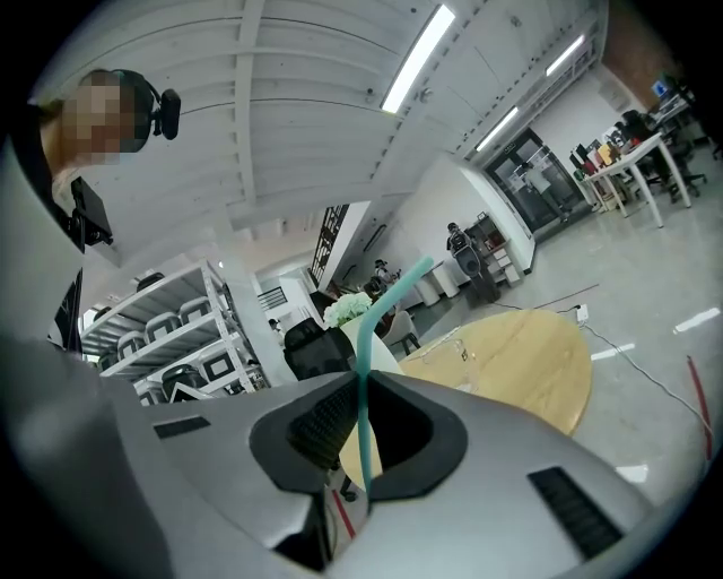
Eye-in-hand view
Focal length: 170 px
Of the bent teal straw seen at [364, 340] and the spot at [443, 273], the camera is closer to the bent teal straw seen at [364, 340].
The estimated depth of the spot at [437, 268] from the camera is 11.6 feet.
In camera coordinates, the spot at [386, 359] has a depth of 1.3 feet.
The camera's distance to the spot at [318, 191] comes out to 7.8 feet.
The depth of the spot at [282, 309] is 16.5 feet.
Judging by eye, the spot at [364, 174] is 8.7 feet from the camera.
